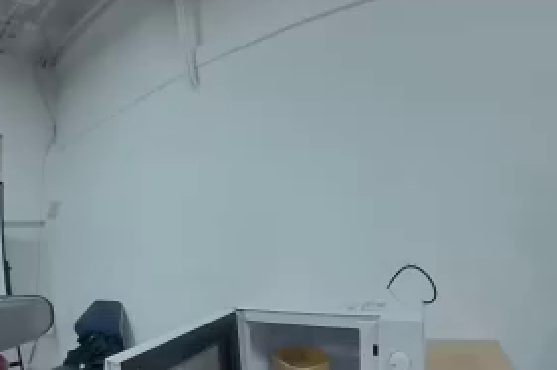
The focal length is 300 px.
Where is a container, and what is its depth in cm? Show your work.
Position in the image: (302, 365)
Endpoints: (274, 367), (330, 367)
Apparent span = 330 - 274 = 56 px
True span ≈ 13.9 cm
Distance = focal length * true span / apparent span = 300 * 13.9 / 56 = 74.5 cm
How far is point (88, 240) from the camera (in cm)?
189.9
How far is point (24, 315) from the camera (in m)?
0.149
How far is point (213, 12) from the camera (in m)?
1.406
